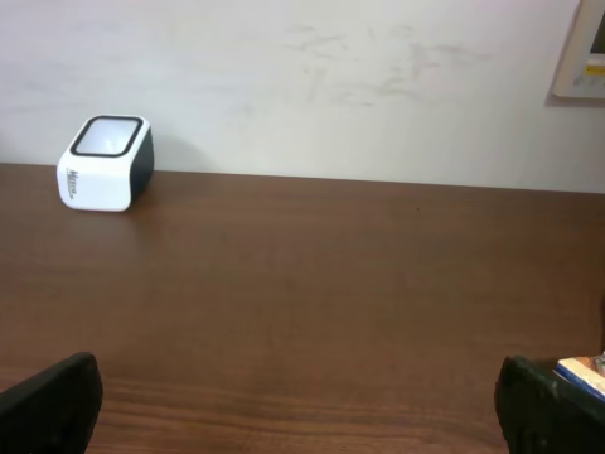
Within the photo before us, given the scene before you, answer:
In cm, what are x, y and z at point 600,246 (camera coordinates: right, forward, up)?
(35.7, 49.1, -2.3)

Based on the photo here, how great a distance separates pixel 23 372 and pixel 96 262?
0.461ft

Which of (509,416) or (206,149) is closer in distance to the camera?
(509,416)

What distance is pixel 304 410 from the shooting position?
279 millimetres

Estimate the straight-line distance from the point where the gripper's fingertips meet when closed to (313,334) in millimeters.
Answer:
253

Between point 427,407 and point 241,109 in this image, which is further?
point 241,109

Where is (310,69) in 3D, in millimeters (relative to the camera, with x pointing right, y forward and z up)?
(11, 563, 217)

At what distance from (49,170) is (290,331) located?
489mm

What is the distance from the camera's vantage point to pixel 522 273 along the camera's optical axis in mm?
435

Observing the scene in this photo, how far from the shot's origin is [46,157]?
24.76 inches

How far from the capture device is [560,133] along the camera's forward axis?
1.953ft

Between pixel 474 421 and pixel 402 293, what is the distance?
13.8 centimetres

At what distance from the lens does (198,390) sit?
289 mm

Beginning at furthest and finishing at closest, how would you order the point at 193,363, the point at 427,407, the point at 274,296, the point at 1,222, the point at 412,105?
the point at 412,105, the point at 1,222, the point at 274,296, the point at 193,363, the point at 427,407

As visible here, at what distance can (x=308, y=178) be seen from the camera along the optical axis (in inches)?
24.87

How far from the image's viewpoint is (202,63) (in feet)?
1.84

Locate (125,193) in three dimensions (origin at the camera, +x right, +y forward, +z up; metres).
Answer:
(-0.217, 0.498, 0.041)

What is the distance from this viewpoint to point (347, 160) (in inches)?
24.62

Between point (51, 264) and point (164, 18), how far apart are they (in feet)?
1.13

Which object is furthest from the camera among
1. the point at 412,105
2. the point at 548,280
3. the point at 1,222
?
the point at 412,105

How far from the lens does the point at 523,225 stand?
53.0cm

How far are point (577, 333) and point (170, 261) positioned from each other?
387 mm

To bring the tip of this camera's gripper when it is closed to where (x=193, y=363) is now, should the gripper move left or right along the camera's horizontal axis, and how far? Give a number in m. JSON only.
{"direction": "left", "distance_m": 0.081}

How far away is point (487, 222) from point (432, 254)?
124mm

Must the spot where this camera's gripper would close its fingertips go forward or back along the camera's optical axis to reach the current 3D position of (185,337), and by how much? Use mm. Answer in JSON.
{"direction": "forward", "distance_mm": 237}

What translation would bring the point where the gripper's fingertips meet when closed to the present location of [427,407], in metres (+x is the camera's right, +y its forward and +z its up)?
(0.089, 0.190, -0.091)

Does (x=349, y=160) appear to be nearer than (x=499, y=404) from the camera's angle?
No
